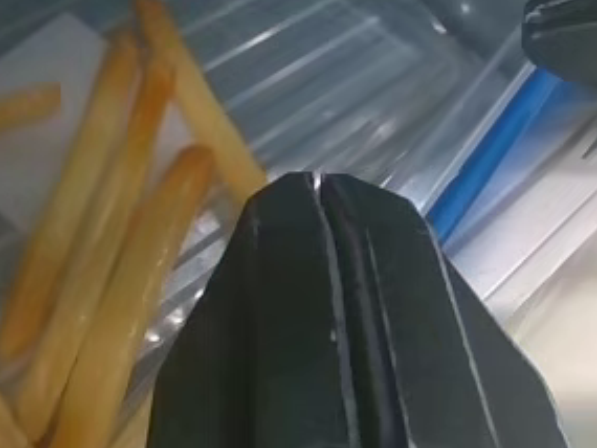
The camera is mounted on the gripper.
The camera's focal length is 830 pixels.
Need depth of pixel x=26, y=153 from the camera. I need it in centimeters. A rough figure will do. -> The camera is 21 centimeters from pixel x=26, y=153.
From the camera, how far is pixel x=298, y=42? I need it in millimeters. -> That's 244 millimeters.
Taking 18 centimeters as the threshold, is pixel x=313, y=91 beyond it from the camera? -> yep
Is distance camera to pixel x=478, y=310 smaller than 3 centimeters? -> nope
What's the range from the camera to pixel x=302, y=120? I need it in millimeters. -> Estimated at 225 millimeters.
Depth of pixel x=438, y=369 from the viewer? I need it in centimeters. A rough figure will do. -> That's 7 centimeters.
